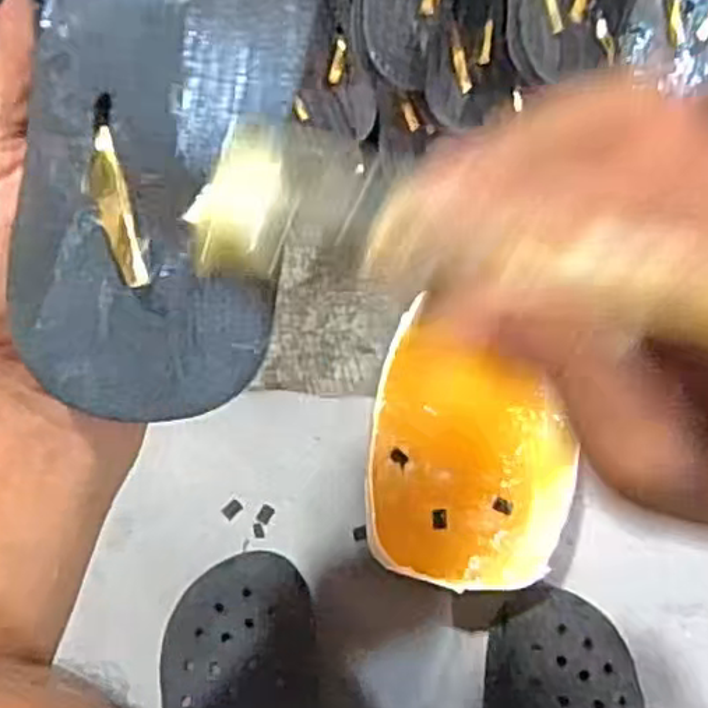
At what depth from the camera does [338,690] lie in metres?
0.583

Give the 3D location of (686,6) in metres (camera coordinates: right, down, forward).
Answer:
(0.200, -0.208, 0.526)

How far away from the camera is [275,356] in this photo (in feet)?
2.080

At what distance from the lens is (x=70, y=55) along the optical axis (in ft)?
0.671

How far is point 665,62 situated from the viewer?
20.94 inches

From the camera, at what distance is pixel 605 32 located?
1.803 ft

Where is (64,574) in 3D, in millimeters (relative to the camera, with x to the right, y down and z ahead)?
(-94, 72, 272)

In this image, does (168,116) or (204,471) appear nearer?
(168,116)

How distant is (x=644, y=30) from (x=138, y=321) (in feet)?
1.402

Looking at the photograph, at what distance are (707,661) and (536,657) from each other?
0.439ft

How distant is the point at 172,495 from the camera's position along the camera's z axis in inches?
24.26

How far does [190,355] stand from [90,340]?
2.9 centimetres

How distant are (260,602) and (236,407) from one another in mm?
147

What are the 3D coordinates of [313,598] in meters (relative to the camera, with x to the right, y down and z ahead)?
(-0.029, 0.174, 0.594)

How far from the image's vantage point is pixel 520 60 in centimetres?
50.7

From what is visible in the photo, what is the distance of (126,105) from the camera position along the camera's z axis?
0.213m

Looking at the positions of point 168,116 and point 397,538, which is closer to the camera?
point 168,116

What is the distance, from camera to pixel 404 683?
585 mm

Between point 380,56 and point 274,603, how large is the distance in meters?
0.346

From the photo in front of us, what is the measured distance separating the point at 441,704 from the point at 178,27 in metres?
0.499

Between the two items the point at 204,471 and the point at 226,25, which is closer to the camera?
the point at 226,25
